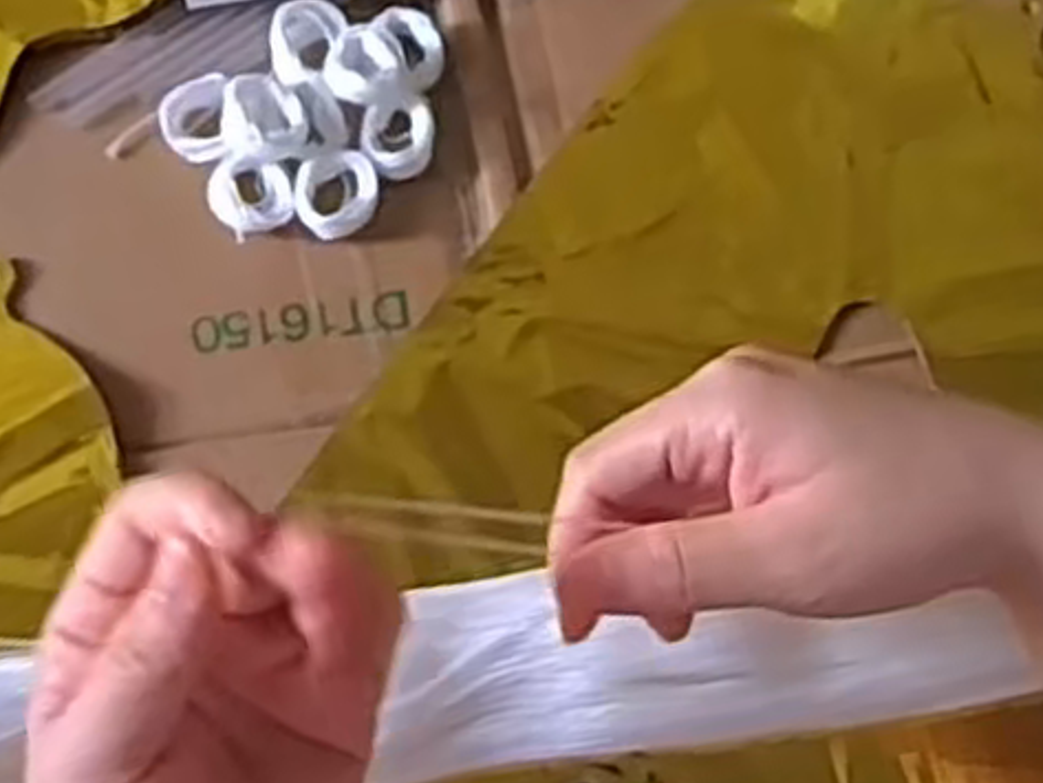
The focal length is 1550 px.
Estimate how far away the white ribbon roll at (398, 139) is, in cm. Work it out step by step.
Endpoints: (397, 101), (397, 182)
Actual size ~ 2.4 cm
Size in pixels = 182 - 101 = 81 px
Depth = focal length * actual size / size in pixels = 1550 * 2.4 / 81 = 45.9 cm
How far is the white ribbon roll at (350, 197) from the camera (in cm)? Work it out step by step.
Endpoints: (336, 149), (336, 241)
Actual size ~ 2.7 cm
Size in pixels = 241 - 149 = 92 px
Depth = focal length * actual size / size in pixels = 1550 * 2.7 / 92 = 45.5 cm
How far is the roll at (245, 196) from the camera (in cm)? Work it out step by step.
Endpoints: (206, 196), (293, 197)
Actual size ~ 2.6 cm
Size in pixels = sqrt((293 - 206)**2 + (197 - 196)**2) = 87 px
Depth = focal length * actual size / size in pixels = 1550 * 2.6 / 87 = 46.3 cm
